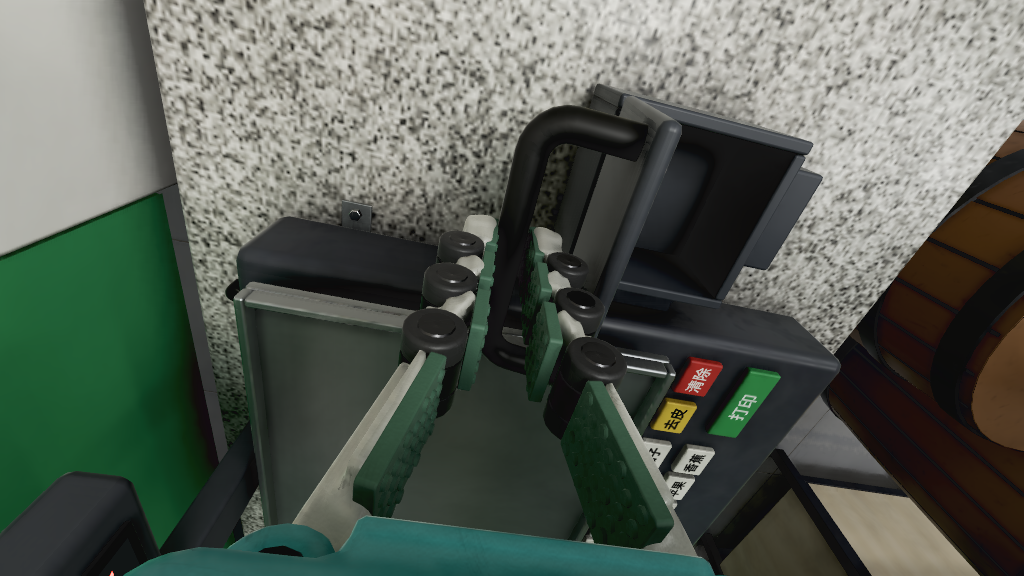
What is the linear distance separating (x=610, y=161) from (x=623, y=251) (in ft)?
0.28

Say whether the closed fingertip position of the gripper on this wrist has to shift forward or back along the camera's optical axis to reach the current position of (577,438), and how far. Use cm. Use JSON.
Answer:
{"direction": "back", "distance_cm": 5.8}

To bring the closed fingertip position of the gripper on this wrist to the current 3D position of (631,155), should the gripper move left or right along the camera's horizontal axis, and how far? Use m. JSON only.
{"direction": "right", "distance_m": 0.040}

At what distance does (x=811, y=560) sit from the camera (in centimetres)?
142.3

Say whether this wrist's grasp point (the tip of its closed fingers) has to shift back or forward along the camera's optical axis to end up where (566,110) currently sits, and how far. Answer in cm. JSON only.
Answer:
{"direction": "back", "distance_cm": 2.1}

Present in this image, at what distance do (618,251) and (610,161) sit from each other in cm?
8.6

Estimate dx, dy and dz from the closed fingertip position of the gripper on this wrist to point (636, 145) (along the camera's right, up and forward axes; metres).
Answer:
(0.040, 0.038, -0.021)

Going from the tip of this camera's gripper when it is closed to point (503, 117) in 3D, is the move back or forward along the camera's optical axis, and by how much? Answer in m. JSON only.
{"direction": "forward", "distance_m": 0.148}

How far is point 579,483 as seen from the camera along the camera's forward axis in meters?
0.09

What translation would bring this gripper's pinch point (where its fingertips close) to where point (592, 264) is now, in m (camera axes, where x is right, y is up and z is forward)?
(0.034, 0.002, 0.014)

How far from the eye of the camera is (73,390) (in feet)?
0.94

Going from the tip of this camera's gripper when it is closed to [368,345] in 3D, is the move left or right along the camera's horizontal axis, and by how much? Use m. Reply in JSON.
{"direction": "left", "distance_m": 0.091}

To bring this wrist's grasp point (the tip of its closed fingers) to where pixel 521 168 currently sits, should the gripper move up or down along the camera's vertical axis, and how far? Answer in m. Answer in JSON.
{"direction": "up", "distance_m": 0.033}

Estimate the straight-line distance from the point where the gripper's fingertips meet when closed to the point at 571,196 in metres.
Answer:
0.16

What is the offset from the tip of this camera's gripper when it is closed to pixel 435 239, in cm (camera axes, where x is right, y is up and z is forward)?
(-6.4, 3.4, 19.7)

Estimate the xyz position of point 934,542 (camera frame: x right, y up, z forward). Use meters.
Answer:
(1.492, -0.899, 1.437)

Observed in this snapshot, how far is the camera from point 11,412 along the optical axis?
0.25 metres

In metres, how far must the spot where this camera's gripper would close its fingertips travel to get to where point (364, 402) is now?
0.19

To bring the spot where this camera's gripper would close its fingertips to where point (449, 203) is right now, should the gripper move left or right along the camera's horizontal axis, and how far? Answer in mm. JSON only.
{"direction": "left", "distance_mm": 50}

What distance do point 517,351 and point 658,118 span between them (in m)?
0.10
